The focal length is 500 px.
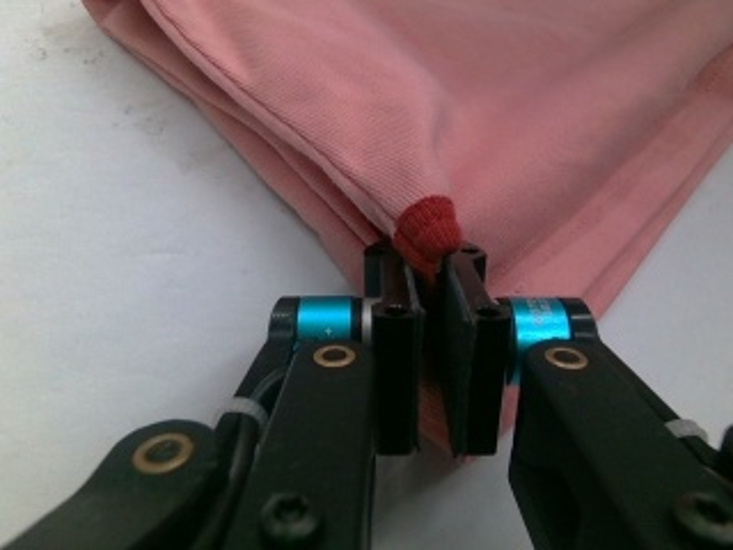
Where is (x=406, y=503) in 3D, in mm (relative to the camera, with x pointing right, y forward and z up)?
(8, 95, -44)

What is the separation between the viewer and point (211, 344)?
10.7cm

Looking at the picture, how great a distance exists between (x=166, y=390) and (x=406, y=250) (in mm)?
56

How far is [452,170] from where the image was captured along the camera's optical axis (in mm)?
113

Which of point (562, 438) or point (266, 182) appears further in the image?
point (266, 182)

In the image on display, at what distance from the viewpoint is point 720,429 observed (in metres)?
0.11

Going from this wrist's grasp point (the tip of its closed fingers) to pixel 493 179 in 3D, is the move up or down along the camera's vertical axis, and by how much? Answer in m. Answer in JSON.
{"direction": "up", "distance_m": 0.028}

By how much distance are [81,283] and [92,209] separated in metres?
0.02

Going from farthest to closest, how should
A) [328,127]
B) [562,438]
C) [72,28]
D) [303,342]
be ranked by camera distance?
[72,28], [328,127], [303,342], [562,438]

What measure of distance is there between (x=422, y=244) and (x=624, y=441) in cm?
4.8

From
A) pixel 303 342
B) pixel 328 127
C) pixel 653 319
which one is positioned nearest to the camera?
pixel 303 342

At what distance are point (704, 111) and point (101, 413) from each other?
0.656ft

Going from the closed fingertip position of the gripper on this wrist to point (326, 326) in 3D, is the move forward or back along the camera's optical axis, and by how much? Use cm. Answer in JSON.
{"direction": "back", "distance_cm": 3.3}

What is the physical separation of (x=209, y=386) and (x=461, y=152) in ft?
0.26

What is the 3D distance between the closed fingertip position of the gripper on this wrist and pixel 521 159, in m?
0.04

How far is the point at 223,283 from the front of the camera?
11.5 centimetres

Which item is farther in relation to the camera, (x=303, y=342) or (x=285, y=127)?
(x=285, y=127)

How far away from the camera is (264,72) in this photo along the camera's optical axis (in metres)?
0.11

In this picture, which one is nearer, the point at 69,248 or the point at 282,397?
the point at 282,397

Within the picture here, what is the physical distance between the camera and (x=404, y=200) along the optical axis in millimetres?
92

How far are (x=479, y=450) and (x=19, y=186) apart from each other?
122 mm

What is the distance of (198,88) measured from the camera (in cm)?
13.3

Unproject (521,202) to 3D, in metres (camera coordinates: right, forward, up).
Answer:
(0.034, 0.108, 0.016)

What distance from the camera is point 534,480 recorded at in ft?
0.24

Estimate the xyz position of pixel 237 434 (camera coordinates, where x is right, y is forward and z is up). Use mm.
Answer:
(-17, 64, -20)

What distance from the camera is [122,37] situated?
0.15 m

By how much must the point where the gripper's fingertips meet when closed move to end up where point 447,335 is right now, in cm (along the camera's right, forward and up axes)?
(0.2, -2.7, -0.3)
